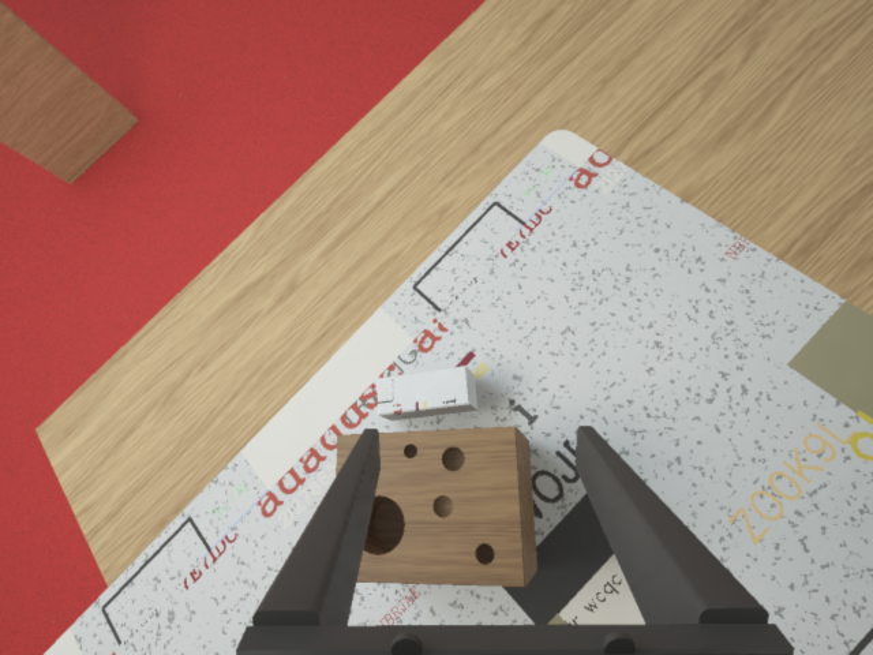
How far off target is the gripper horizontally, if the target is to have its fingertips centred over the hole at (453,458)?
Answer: 22 millimetres
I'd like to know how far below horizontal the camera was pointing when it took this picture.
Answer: 66 degrees
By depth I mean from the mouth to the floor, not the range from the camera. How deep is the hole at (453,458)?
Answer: 7 millimetres
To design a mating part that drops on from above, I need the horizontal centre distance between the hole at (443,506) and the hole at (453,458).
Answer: 20 millimetres
